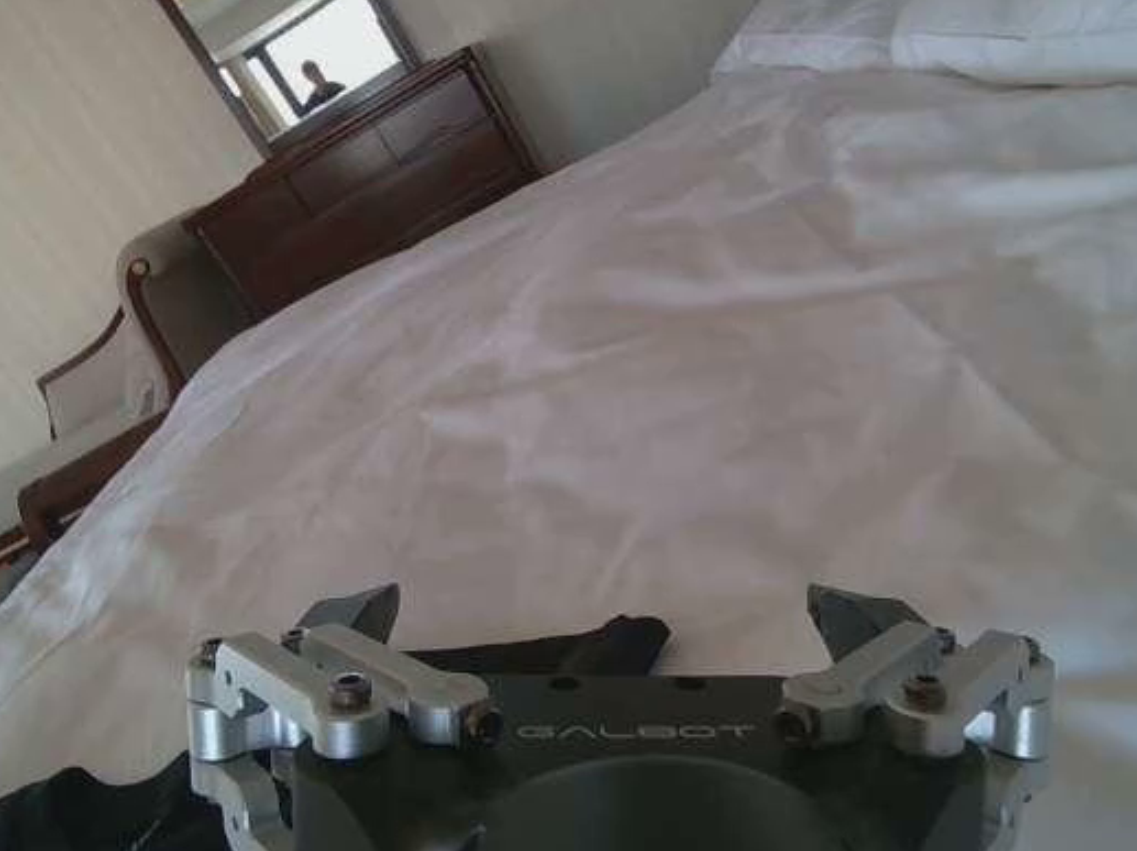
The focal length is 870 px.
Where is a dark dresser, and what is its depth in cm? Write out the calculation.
Pixel: (429, 150)
Edge pixels: (221, 263), (501, 111)
Size in pixels = √((501 − 221)² + (263 − 111)²) = 319 px
Actual size ≈ 112.1 cm
Distance = focal length × actual size ÷ size in pixels = 870 × 112.1 ÷ 319 = 305.7 cm
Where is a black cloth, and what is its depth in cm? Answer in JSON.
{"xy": [78, 849], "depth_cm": 41.6}
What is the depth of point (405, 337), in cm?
92.8
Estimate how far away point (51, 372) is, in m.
3.669
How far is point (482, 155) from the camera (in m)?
2.901
